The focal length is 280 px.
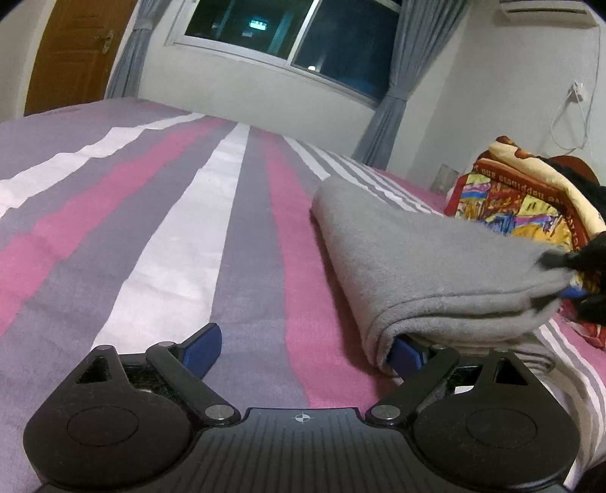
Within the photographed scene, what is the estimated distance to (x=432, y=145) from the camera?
1.894m

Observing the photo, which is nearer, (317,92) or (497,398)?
(497,398)

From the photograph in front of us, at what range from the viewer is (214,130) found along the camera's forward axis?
0.685 meters

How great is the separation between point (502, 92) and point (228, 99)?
1812 millimetres

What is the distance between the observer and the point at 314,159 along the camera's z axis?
0.770 m

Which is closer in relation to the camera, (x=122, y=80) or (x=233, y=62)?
(x=122, y=80)

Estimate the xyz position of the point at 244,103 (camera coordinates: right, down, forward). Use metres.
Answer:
(-0.395, -1.057, 1.634)

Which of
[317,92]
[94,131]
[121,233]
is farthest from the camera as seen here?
[317,92]

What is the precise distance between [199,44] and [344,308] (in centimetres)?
199.8

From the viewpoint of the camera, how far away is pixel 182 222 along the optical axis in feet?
0.695

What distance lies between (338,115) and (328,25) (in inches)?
28.31

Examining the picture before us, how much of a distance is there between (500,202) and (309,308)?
88.7cm

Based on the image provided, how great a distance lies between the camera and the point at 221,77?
150.4cm

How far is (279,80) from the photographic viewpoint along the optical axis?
5.272ft

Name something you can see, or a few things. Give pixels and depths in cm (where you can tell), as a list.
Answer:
- folded grey pants (428, 266)
- striped bed (171, 235): 18.9 cm

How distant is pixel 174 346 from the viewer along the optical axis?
9.5cm

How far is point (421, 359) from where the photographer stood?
9.9 centimetres

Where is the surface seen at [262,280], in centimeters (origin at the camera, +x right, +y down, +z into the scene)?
(-2.7, 1.1, 18.5)
